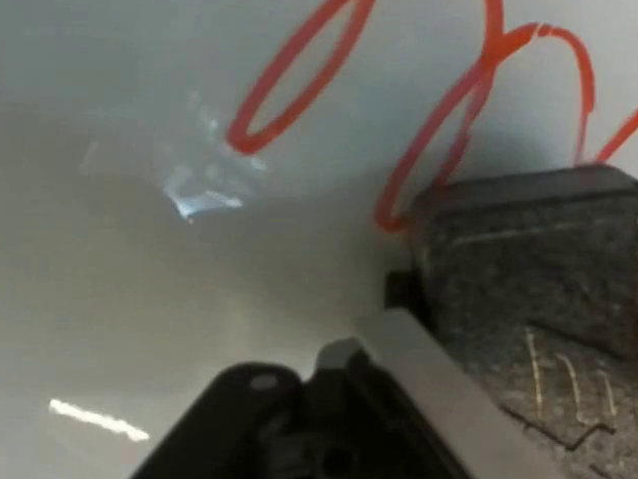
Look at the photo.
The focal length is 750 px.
Comparing the surface at (464, 75) with the surface at (512, 263), the nearer to the camera is the surface at (512, 263).
The surface at (5, 41) and the dark oblong eraser at (543, 290) are 10.5 centimeters apart.
The picture puts the dark oblong eraser at (543, 290) at a depth of 13.6 centimeters.
From where the picture was taken, the surface at (511, 206) is about 13.7 centimeters away.
In terms of distance to the camera, between the surface at (383, 16) and the surface at (5, 41) the larger belongs to the surface at (383, 16).
Looking at the surface at (134, 360) and the surface at (351, 416), what sits nearer the lens is the surface at (351, 416).
The distance from the surface at (383, 16) to the surface at (512, 263) is 6.1 centimeters.
